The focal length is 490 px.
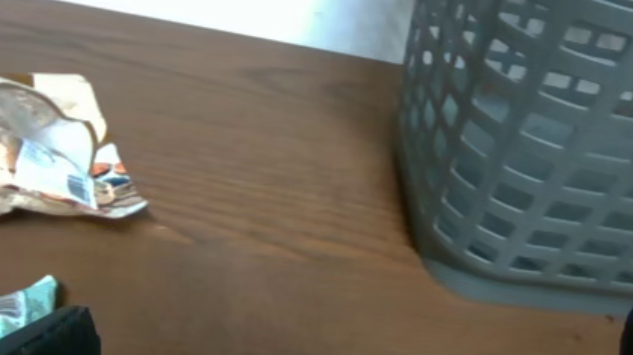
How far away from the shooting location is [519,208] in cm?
26.7

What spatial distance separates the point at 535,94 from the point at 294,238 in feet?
0.62

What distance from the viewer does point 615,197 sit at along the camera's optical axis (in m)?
0.25

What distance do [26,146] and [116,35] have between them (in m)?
0.28

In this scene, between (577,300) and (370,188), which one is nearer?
(577,300)

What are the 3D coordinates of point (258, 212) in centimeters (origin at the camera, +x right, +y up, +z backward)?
(-4.2, -2.5, -35.7)

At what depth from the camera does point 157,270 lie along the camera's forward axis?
30.1 centimetres

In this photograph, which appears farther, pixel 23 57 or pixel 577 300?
pixel 23 57

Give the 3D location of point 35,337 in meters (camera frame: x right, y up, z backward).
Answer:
(-0.045, -0.026, -0.080)

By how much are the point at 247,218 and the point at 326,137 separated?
0.447 feet

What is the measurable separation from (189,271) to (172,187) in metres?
0.08

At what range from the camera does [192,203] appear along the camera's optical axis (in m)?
0.35

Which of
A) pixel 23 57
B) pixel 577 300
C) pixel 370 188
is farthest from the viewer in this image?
pixel 23 57

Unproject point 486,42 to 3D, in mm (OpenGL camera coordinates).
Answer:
(83, 66, -234)

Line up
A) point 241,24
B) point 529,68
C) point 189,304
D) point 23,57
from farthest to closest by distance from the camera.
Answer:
point 241,24
point 23,57
point 189,304
point 529,68

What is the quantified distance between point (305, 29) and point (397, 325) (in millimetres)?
413

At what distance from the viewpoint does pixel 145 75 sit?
478 millimetres

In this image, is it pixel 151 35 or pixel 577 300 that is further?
pixel 151 35

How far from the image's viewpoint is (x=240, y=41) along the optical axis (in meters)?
0.59

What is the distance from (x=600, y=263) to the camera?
0.29 meters

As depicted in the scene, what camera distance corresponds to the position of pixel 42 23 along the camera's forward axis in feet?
1.72

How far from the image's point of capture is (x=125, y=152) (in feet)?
1.25

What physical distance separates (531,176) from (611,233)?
2.99 inches
